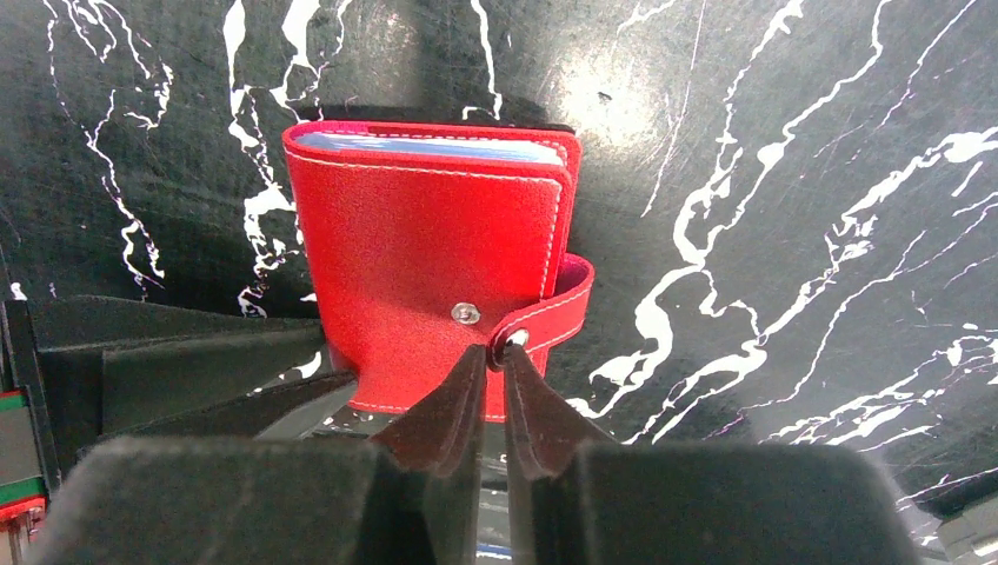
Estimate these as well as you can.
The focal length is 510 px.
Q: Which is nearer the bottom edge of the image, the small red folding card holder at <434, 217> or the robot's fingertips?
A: The robot's fingertips
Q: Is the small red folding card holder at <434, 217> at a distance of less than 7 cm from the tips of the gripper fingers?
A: Yes
